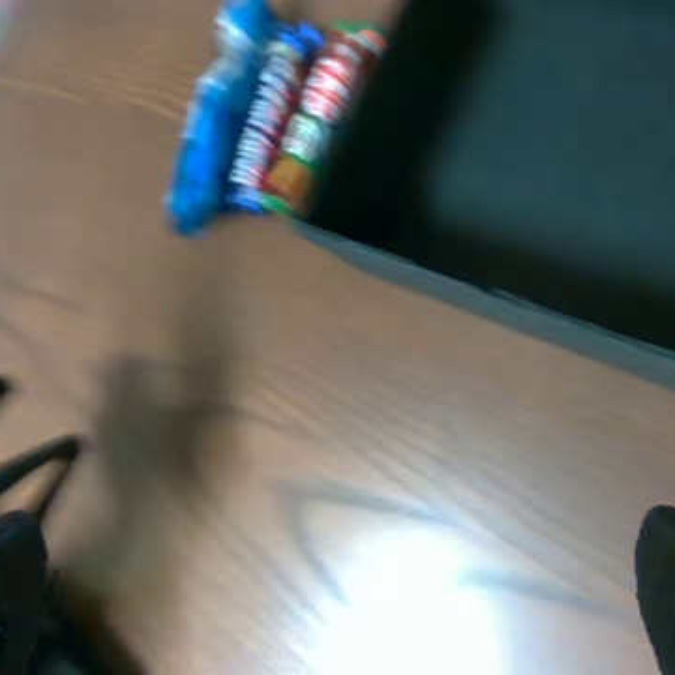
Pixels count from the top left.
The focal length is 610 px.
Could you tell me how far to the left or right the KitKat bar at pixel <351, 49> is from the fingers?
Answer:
Right: 1.0 centimeters
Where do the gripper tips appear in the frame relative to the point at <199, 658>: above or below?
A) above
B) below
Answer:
A) above
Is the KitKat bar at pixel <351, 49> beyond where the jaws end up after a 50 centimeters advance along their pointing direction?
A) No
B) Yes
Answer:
A) No
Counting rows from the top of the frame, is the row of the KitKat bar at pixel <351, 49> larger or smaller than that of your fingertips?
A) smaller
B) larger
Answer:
A) smaller
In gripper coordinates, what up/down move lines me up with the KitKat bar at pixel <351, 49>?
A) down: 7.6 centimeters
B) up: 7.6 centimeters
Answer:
B) up: 7.6 centimeters
